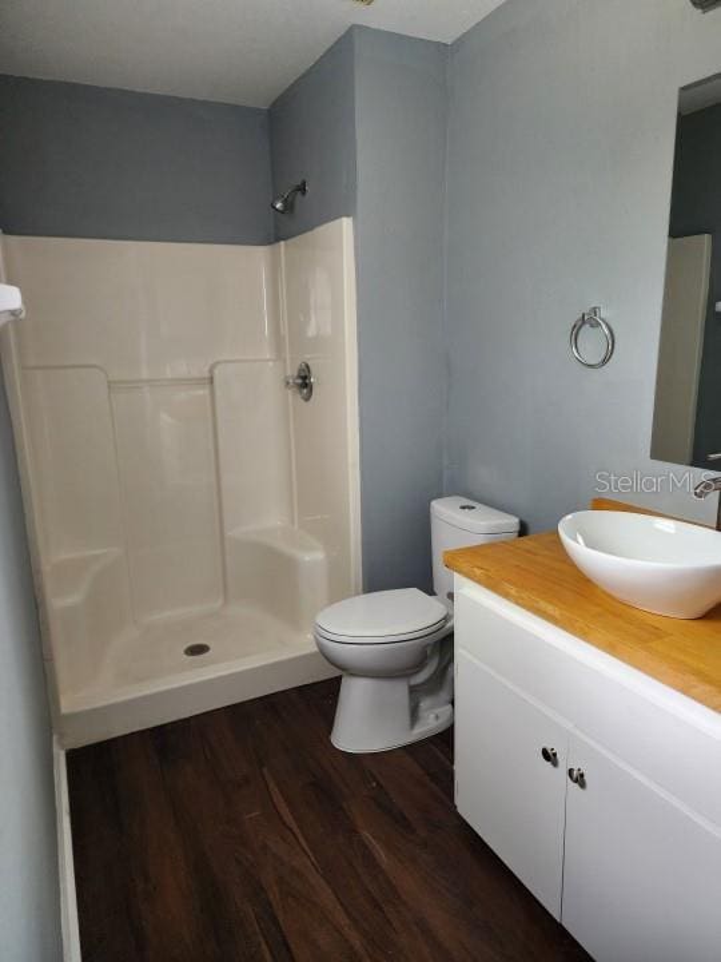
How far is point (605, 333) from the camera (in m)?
1.80
